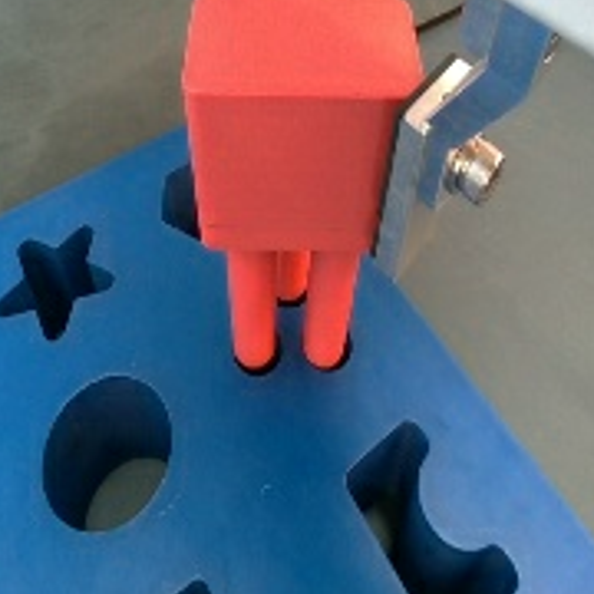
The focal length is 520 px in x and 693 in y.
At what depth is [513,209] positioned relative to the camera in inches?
12.13

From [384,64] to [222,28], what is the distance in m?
0.039

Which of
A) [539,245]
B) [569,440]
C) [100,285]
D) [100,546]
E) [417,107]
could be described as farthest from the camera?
[539,245]

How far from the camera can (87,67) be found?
29.2 cm

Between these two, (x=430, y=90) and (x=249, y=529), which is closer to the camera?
(x=430, y=90)

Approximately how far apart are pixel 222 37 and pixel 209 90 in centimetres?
1.4

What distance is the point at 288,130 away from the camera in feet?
0.386

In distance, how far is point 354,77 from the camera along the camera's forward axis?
0.114m

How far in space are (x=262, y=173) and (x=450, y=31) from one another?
1.109ft

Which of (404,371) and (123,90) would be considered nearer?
(404,371)

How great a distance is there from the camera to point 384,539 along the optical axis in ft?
0.684

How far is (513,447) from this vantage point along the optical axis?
180 millimetres

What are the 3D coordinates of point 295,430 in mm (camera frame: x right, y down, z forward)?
(-1, 34, 180)

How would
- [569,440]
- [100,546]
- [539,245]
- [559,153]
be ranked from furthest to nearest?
1. [559,153]
2. [539,245]
3. [569,440]
4. [100,546]

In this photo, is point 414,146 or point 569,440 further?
point 569,440

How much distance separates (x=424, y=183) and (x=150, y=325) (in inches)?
4.73

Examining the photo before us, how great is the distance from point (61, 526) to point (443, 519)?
121 mm

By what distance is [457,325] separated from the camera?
0.870 feet

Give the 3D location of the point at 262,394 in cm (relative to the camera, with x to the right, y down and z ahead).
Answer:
(-1.2, 2.6, 18.6)

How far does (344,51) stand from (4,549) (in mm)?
148

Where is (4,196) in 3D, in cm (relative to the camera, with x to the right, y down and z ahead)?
(-16.1, -4.2, 27.7)

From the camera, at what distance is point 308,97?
0.112 meters

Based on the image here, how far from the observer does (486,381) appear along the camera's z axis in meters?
0.250
